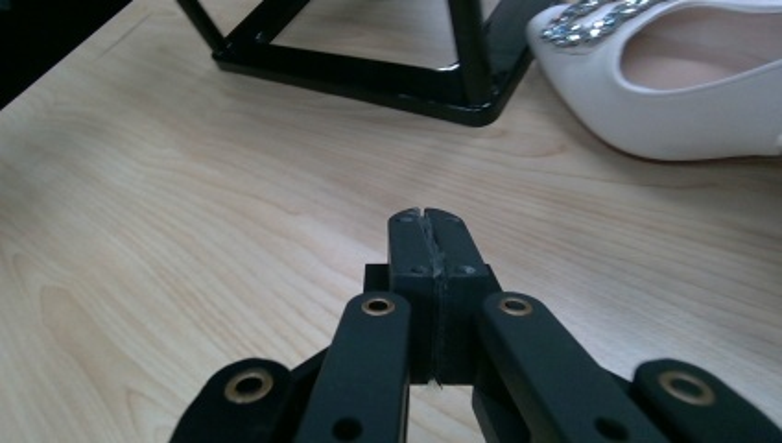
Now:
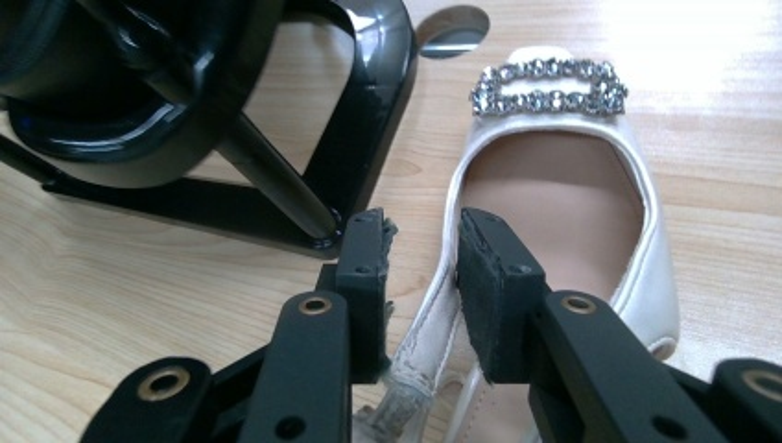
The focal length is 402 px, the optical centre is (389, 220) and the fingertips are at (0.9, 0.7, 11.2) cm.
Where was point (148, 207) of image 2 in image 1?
[309, 74]
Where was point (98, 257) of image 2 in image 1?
[257, 112]
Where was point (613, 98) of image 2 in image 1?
out of view
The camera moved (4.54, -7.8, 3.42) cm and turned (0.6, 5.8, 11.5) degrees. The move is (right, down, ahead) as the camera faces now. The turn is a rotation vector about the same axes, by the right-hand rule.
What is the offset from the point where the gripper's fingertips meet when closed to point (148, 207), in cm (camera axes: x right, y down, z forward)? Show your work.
Same point in image 1: (309, 74)
Lens distortion: small
Without the rotation = (309, 74) rotated by (-0.6, -5.8, -11.5) degrees = (238, 98)
Shift in y = 98 - 207 = -109 px
Pixels from centre = 98 - 220 = -122 px
Depth = (focal length × move down - pixels from centre × move ahead) / shift = (402 × (-7.8) - (-122) × 3.42) / (-109) = (-3135.6 - (-417.24)) / (-109) = -2718.36 / (-109) = 24.9 cm
Right of the camera = (x - centre x) × depth / focal length = (148 - 389) × 24.9 / 402 = -14.9 cm
Down from the camera = (y - centre y) × depth / focal length = (207 - 220) × 24.9 / 402 = -0.8 cm
Offset = (right, down, depth) - fingertips = (-14.9, -0.8, 24.9) - (0.9, 0.7, 11.2) = (-15.8, -1.5, 13.7) cm
If I closed now, would that point be between the fingertips? no
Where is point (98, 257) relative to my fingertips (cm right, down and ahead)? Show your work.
Same point in image 1: (257, 112)
Lens distortion: small
Without the rotation = (257, 112) rotated by (-0.6, -5.8, -11.5) degrees = (191, 146)
Shift in y = 146 - 257 = -111 px
Pixels from centre = 146 - 220 = -74 px
Depth = (focal length × move down - pixels from centre × move ahead) / shift = (402 × (-7.8) - (-74) × 3.42) / (-111) = (-3135.6 - (-253.08)) / (-111) = -2882.52 / (-111) = 26.0 cm
Right of the camera ≈ -19.0 cm
Down from the camera ≈ 2.4 cm
Offset = (right, down, depth) - fingertips = (-19.0, 2.4, 26.0) - (0.9, 0.7, 11.2) = (-19.9, 1.7, 14.8) cm
If I closed now, would that point be between the fingertips? no
